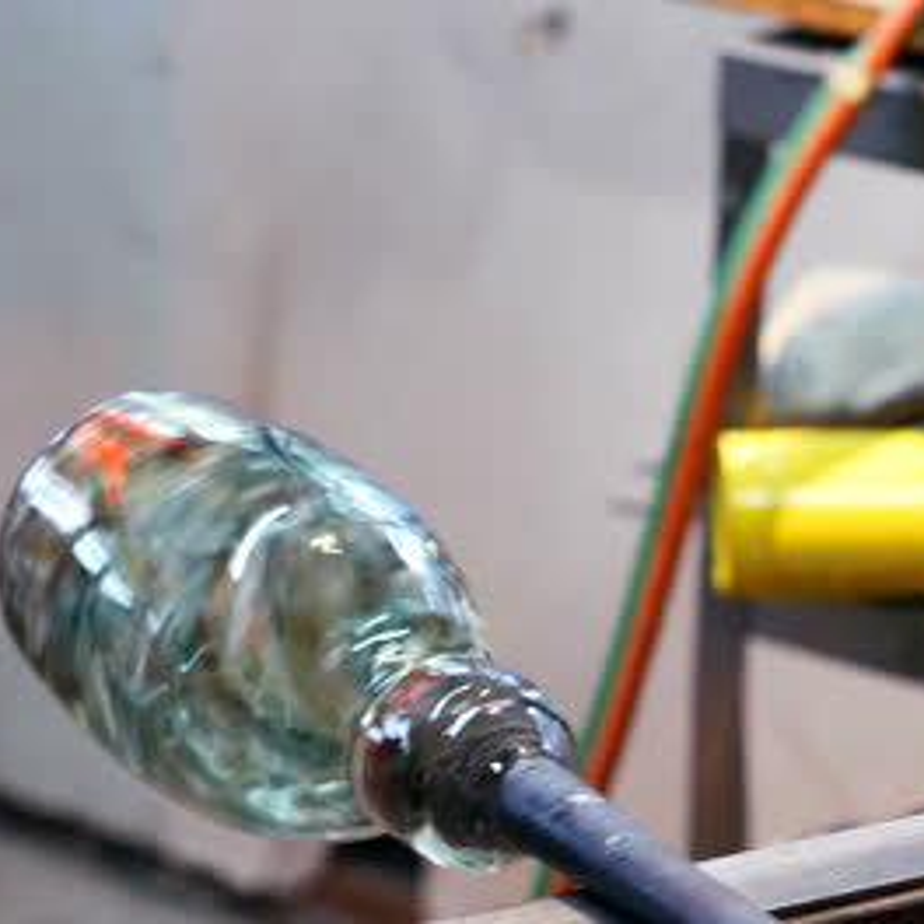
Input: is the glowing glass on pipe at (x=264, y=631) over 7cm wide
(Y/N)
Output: Y.
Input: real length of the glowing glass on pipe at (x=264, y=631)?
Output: 18.2cm.
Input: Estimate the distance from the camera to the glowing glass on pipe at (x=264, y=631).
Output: 118.1cm.
